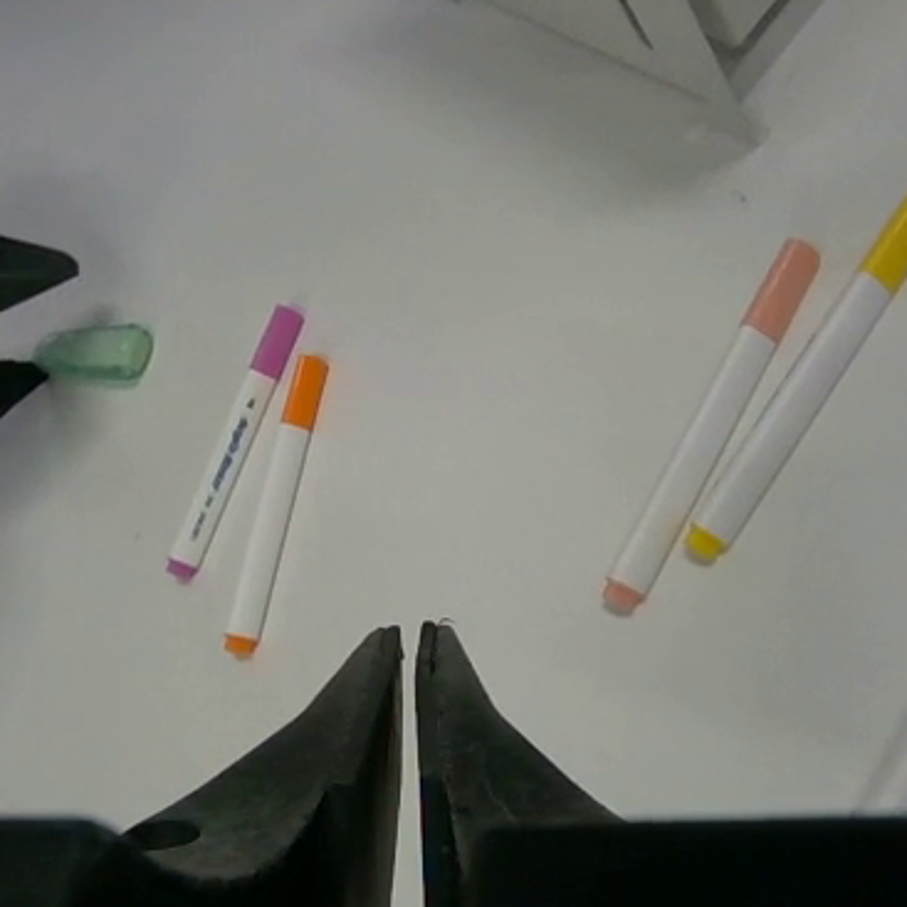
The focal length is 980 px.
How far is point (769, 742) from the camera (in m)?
0.262
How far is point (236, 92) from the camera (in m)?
0.480
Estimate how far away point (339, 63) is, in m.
0.441
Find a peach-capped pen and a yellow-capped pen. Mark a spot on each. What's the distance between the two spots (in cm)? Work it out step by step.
Peach-capped pen: at (794, 268), depth ≈ 28.9 cm
Yellow-capped pen: at (794, 409), depth ≈ 27.9 cm
Gap across the image ≈ 4.3 cm
Depth gap = 28.9 − 27.9 = 1.0 cm
Straight-line distance = √(gap across the image² + depth gap²) = √(4.3² + 1.0²) = 4.4 cm
